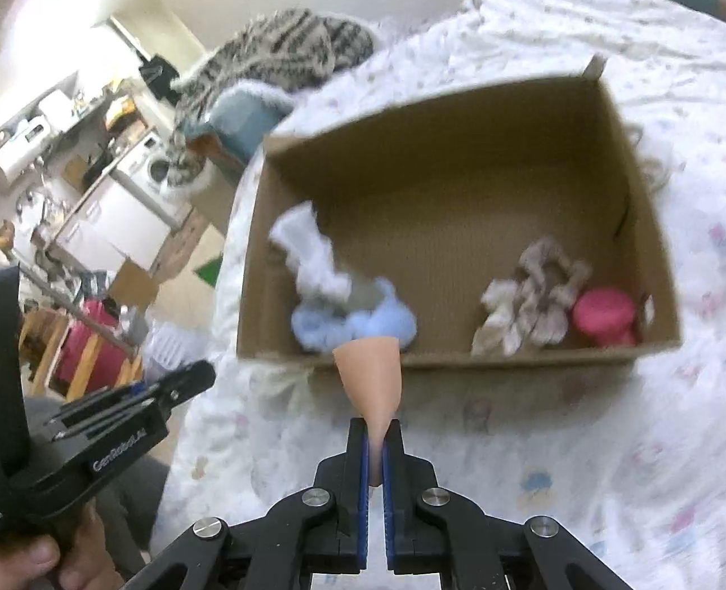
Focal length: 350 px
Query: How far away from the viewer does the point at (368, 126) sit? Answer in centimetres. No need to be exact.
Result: Roughly 25 centimetres
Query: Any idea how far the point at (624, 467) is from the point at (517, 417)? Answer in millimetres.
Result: Roughly 82 millimetres
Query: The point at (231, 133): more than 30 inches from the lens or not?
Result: Nope
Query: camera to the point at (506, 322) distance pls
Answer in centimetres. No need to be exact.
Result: Roughly 22 centimetres
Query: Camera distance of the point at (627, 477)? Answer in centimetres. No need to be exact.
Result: Roughly 14 centimetres
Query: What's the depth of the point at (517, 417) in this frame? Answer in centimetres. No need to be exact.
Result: Roughly 20 centimetres
